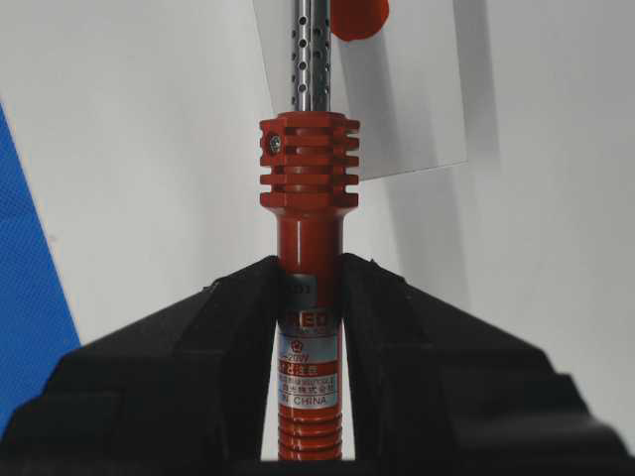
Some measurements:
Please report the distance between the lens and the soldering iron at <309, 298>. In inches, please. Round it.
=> 5
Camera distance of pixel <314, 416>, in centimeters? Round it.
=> 13
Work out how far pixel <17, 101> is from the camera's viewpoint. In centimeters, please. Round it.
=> 20
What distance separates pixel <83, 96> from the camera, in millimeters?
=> 202
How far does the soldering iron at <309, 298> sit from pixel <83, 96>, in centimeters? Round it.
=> 12
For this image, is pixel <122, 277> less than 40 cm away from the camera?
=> yes
